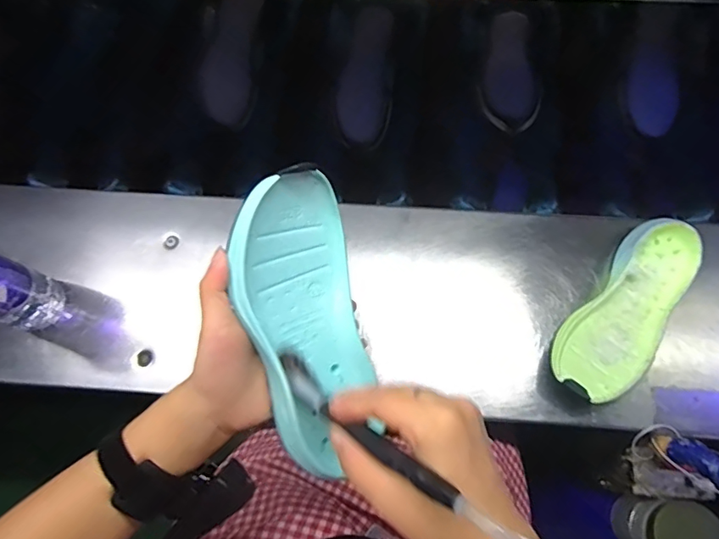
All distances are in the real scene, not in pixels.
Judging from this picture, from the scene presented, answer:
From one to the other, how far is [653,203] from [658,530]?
15.17 inches

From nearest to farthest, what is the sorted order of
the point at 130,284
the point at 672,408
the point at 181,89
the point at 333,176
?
the point at 672,408 < the point at 130,284 < the point at 333,176 < the point at 181,89

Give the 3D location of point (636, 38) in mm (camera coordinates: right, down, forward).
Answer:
(373, -311, 657)

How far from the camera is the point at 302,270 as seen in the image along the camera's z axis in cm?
36.8

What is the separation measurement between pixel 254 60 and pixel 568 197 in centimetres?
46.9

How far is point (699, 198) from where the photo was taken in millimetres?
622

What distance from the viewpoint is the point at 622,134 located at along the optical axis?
659 mm

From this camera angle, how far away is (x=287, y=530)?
449mm

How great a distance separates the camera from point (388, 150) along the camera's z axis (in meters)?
0.679

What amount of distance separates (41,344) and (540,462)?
2.513 ft

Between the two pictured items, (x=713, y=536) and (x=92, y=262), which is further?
(x=92, y=262)

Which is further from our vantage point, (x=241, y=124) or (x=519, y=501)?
(x=241, y=124)

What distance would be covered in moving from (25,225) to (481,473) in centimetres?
64.9

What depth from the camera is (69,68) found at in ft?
2.611

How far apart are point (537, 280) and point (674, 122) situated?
326 millimetres

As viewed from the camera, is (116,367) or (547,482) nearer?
(116,367)

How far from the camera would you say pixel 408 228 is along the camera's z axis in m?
0.592

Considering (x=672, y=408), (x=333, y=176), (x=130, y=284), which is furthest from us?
(x=333, y=176)

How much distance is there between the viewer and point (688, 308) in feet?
1.781

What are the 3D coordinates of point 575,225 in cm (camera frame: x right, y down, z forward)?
(25.3, -5.2, 57.6)

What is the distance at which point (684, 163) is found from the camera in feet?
2.112

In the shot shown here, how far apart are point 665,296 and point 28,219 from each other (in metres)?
0.767

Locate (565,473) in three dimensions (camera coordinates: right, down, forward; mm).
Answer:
(353, 350, 843)
